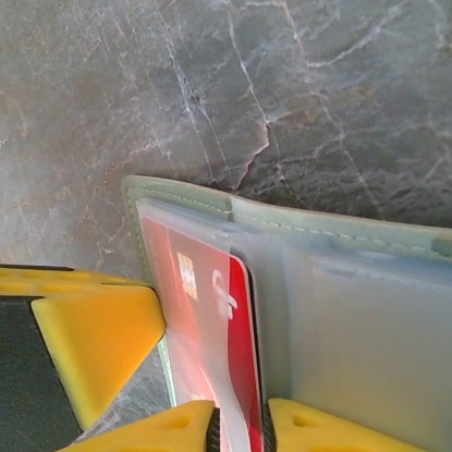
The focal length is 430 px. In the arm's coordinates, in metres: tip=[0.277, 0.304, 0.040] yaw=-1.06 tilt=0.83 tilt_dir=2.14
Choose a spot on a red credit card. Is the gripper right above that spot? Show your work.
Red credit card: at (203, 327)
Where the gripper would land: (264, 400)
Offset right in the picture ≈ -0.024 m
Offset up in the picture ≈ 0.006 m
Picture right, in the arm's axes = (cos(yaw), sin(yaw)) = (cos(-1.06), sin(-1.06)) = (0.489, -0.872)
Picture up, in the arm's axes = (-sin(yaw), cos(yaw)) = (0.872, 0.489)
Move = offset right × picture right + offset up × picture up = -0.024 × (0.489, -0.872) + 0.006 × (0.872, 0.489) = (-0.007, 0.024) m
Goal = tip + move = (0.277, 0.304) + (-0.007, 0.024) = (0.270, 0.328) m
Length of the move = √((-0.007)² + 0.024²) = 0.025 m
Lined up (within 0.02 m)? 0.025 ≥ 0.02, so no
